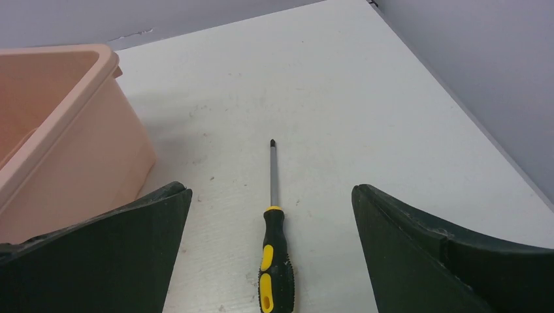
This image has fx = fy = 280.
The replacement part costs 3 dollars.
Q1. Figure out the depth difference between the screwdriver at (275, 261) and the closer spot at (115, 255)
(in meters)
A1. 0.150

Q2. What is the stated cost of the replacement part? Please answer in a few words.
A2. 3 dollars

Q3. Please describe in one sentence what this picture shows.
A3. The picture shows a black and yellow screwdriver lying on a white surface between two dark gripper fingers, with part of a pinkish container at the left.

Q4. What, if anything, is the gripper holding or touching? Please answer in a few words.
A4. Nothing; the gripper is open.

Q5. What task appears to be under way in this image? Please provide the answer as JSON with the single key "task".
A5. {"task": "picking up a screwdriver, possibly to place it in the container"}

